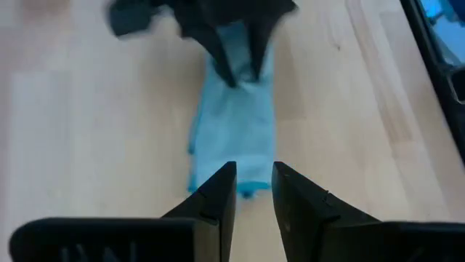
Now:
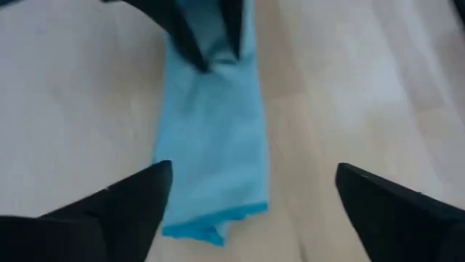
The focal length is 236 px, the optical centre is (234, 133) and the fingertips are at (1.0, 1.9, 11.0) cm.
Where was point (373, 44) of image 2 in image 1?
[361, 88]
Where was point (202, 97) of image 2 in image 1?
[229, 104]
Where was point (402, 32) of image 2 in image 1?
[385, 80]
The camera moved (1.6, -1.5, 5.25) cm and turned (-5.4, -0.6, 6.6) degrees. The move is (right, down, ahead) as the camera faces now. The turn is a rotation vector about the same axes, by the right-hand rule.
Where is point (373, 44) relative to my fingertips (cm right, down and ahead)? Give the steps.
Match in image 1: (361, 88)
Lens distortion: small
Corrected for the turn = (361, 88) rotated by (5.4, 0.6, -6.6) degrees = (360, 49)
Disparity in x = 360 − 373 = -13 px
Pixels from centre = 360 − 234 = 126 px
Depth = (focal length × move right − pixels from centre × move ahead) ÷ disparity = (236 × 1.6 − 126 × 5.25) ÷ (-13) = (377.6 − 661.5) ÷ (-13) = -283.9 ÷ (-13) = 21.8 cm
Right of the camera ≈ 13.0 cm
Down from the camera ≈ -8.3 cm
Offset = (right, down, depth) − fingertips = (13.0, -8.3, 21.8) − (1.0, 1.9, 11.0) = (12.0, -10.2, 10.8) cm
Would the fingertips close on that exact spot? no
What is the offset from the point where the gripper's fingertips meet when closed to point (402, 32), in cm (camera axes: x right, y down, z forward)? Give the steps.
Match in image 1: (385, 80)
Lens distortion: small
Corrected for the turn = (385, 80) rotated by (5.4, 0.6, -6.6) degrees = (384, 38)
Disparity in x = 384 − 402 = -18 px
Pixels from centre = 384 − 234 = 150 px
Depth = (focal length × move right − pixels from centre × move ahead) ÷ disparity = (236 × 1.6 − 150 × 5.25) ÷ (-18) = (377.6 − 787.5) ÷ (-18) = -409.9 ÷ (-18) = 22.8 cm
Right of the camera ≈ 16.5 cm
Down from the camera ≈ -9.9 cm
Offset = (right, down, depth) − fingertips = (16.5, -9.9, 22.8) − (1.0, 1.9, 11.0) = (15.5, -11.8, 11.8) cm
Would the fingertips close on that exact spot? no
